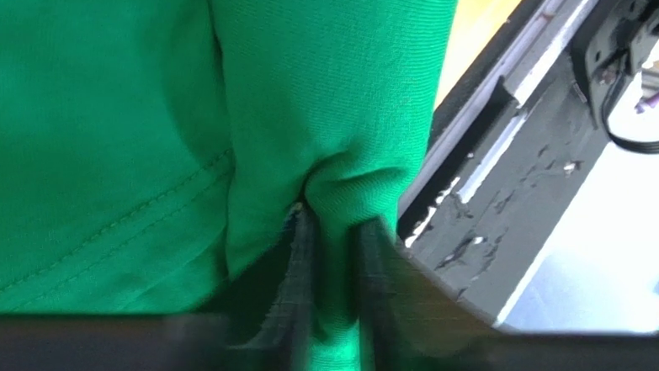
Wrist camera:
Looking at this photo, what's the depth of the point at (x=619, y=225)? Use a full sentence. From the viewpoint of this photo, the point at (x=619, y=225) is 0.432 m away.
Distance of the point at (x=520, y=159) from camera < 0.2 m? No.
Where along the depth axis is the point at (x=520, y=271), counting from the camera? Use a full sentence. Judging by eye, the point at (x=520, y=271) is 0.319 m from the camera.
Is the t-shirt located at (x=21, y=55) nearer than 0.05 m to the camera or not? No.
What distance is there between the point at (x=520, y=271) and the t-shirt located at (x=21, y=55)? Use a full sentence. The Euclidean distance from the point at (x=520, y=271) to the t-shirt located at (x=21, y=55) measures 0.283 m.
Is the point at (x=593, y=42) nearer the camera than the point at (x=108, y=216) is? No.
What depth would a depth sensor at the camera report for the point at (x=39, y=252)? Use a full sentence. Judging by eye, the point at (x=39, y=252) is 0.127 m from the camera.
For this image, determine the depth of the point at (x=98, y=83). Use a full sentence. Looking through the camera, the point at (x=98, y=83) is about 0.120 m away.
